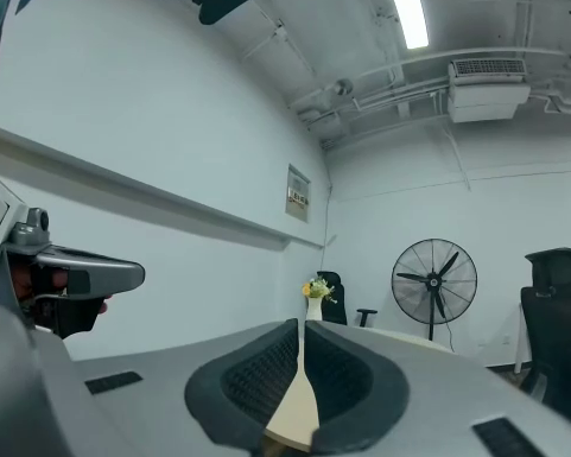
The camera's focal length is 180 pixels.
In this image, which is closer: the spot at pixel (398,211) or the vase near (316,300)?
The vase near (316,300)
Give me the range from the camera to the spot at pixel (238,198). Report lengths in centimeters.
131.0 cm
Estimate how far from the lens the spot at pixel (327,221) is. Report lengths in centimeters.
250.5 cm
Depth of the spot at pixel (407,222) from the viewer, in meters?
1.873 m
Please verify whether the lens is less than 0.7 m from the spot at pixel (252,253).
No
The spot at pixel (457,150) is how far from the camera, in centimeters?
159.0 cm
